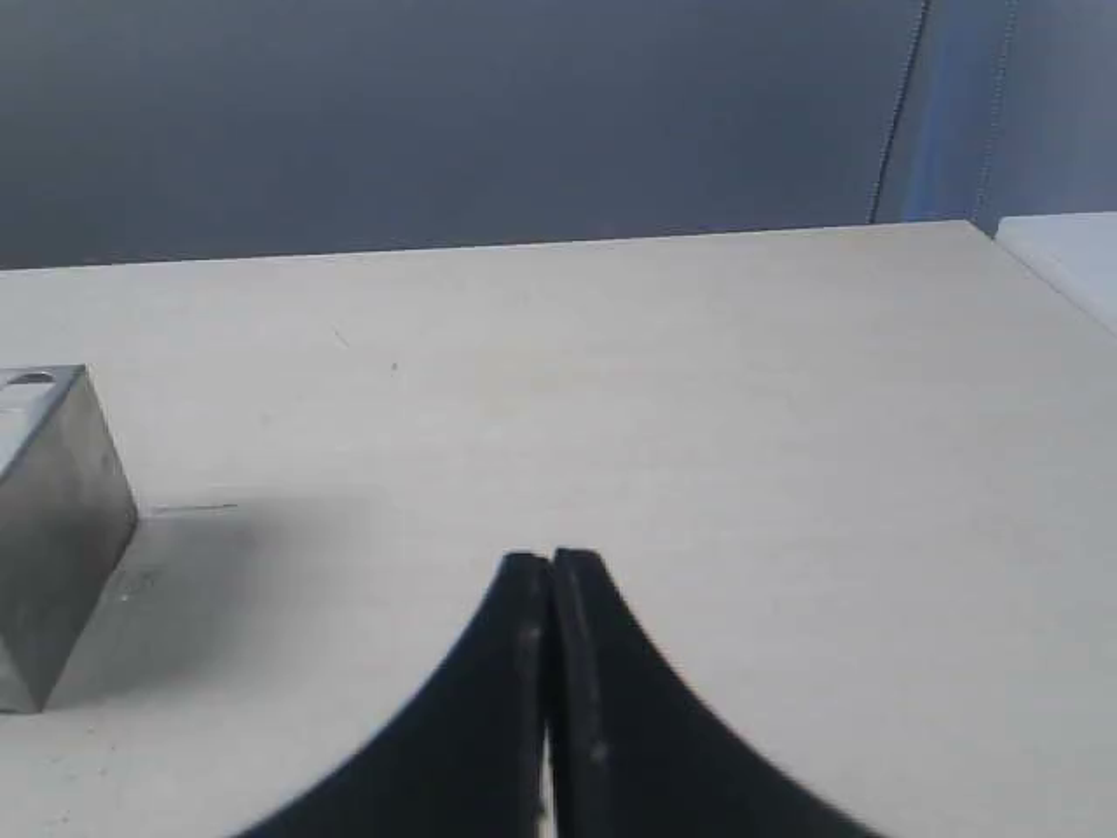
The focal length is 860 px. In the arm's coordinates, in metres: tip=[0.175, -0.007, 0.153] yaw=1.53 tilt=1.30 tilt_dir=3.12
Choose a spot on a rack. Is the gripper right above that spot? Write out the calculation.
Rack: at (53, 524)
Going straight down, the gripper lands: below the image
Offset right in the image: about -0.199 m
Offset up in the image: about 0.163 m
Image right, in the arm's axes = (cos(yaw), sin(yaw)) = (cos(1.53), sin(1.53)) = (0.041, 0.999)
Image up, in the arm's axes = (-sin(yaw), cos(yaw)) = (-0.999, 0.041)
Move = offset right * image right + offset up * image up = -0.199 * (0.041, 0.999) + 0.163 * (-0.999, 0.041) = (-0.171, -0.192) m
Target = tip + move = (0.175, -0.007) + (-0.171, -0.192) = (0.004, -0.199) m
Length of the move = sqrt((-0.171)^2 + (-0.192)^2) = 0.257 m
Lined up (within 0.02 m)? 0.257 >= 0.02, so no
